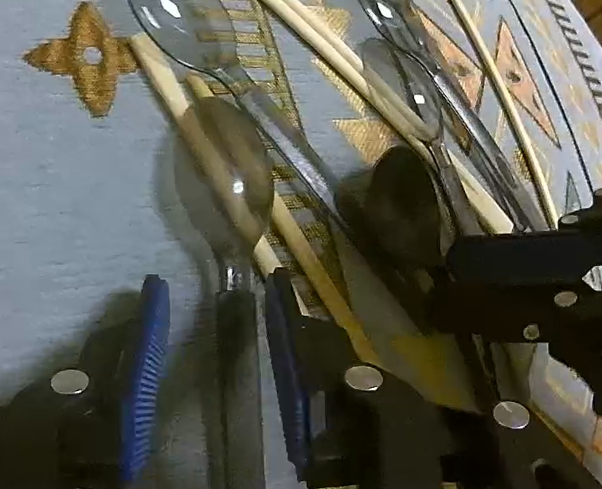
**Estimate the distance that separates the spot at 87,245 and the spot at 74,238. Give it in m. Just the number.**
0.004

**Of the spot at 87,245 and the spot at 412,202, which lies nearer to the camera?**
spot at 87,245

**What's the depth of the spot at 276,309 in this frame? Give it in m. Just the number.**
0.114

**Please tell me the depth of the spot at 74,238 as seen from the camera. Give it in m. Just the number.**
0.127

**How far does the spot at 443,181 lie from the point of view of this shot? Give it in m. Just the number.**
0.193

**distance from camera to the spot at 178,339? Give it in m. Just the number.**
0.135

